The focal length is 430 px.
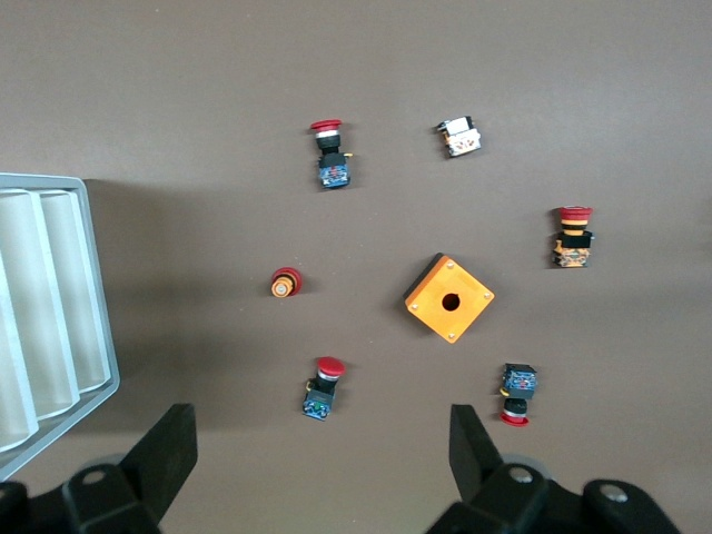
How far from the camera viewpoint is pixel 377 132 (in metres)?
0.529

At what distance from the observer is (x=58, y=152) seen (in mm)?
534

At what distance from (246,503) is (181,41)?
0.625 m

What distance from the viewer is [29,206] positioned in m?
0.464

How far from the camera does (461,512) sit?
0.087 meters

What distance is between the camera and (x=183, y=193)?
54.3cm

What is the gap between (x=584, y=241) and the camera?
0.528m

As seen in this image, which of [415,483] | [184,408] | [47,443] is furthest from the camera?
[415,483]

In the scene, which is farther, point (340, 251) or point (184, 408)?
point (340, 251)

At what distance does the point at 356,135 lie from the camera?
0.530 m

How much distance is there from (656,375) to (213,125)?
67.4 centimetres

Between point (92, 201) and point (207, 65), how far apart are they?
22.6 centimetres

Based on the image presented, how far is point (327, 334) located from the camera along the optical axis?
1.893ft

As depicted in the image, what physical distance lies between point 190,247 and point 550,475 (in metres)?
0.593

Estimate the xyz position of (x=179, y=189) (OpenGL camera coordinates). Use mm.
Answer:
(-227, 104, -543)

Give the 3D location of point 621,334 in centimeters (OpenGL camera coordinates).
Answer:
(35.3, -8.4, -57.6)

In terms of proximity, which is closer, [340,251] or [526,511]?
[526,511]

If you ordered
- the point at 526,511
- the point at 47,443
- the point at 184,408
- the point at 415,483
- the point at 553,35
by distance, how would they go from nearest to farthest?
the point at 526,511
the point at 184,408
the point at 47,443
the point at 553,35
the point at 415,483

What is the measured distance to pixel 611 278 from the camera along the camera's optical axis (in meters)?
0.563

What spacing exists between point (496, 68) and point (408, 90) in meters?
0.109

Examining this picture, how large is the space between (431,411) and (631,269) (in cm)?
32.5

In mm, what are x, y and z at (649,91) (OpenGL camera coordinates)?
(353, 220, -521)

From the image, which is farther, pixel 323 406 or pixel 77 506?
pixel 323 406
